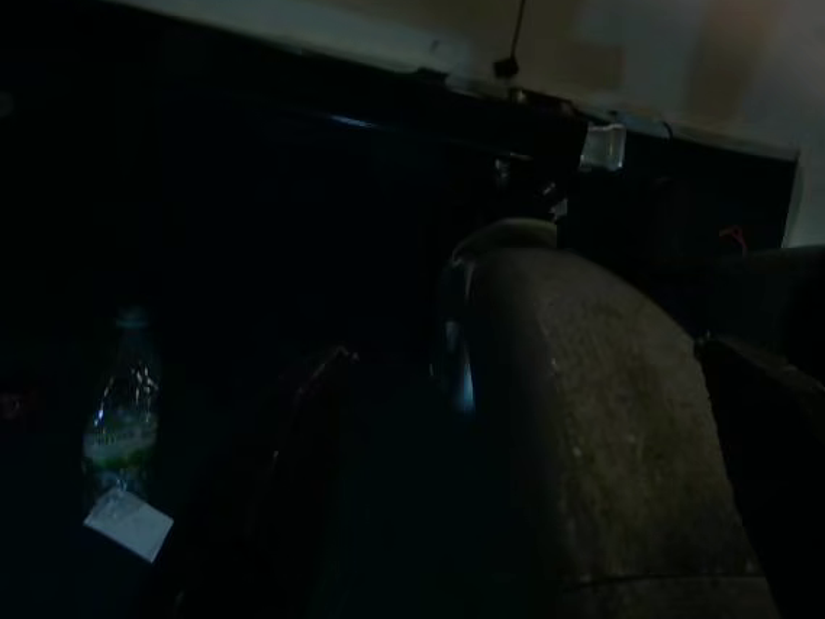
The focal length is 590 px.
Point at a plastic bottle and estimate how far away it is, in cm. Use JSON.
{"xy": [121, 434], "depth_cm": 39.9}
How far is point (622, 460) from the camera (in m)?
0.11
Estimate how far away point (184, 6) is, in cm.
36.5
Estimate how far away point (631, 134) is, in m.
0.40
